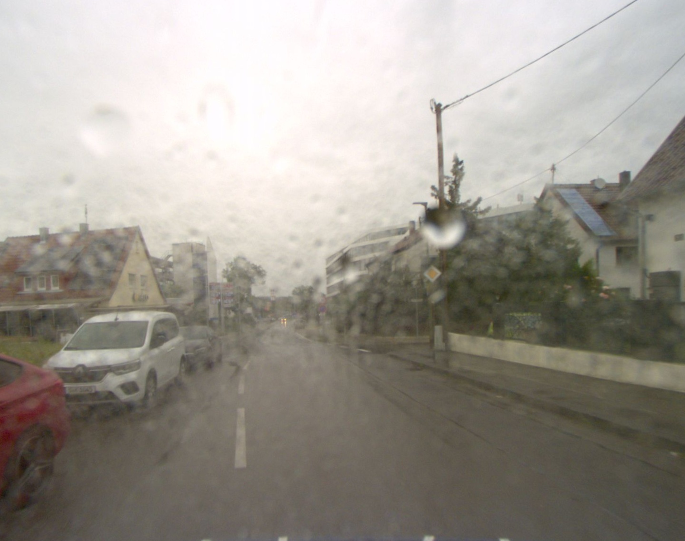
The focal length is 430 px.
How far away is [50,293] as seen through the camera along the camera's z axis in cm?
2922

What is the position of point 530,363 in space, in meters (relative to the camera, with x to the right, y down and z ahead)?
(4.82, 2.51, 11.88)

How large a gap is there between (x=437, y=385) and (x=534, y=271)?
19.0m

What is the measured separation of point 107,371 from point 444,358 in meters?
11.6

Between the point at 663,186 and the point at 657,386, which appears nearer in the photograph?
the point at 657,386

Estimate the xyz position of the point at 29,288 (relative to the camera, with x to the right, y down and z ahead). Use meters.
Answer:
(-23.71, 1.29, 29.74)

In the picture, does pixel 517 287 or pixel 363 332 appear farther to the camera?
pixel 363 332

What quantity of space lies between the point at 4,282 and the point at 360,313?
27.6 meters

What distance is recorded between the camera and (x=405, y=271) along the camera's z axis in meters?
28.6

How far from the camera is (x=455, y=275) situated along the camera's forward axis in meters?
28.9

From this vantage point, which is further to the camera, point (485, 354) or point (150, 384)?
point (485, 354)

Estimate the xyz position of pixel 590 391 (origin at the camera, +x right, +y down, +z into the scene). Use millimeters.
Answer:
(4969, 2516, 9367)

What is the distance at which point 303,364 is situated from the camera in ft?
48.5

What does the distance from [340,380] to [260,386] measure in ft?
7.34

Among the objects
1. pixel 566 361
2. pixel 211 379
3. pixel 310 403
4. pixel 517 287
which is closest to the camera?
pixel 310 403

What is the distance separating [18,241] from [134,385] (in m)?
36.1

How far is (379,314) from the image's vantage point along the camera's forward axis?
29.2m

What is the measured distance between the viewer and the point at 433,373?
12511 millimetres

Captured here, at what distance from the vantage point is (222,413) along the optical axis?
7.25 m

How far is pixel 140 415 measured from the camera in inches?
275

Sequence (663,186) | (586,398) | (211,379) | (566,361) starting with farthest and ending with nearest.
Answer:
(663,186)
(211,379)
(566,361)
(586,398)

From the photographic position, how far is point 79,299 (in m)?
28.1

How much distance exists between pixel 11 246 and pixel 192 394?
113 ft
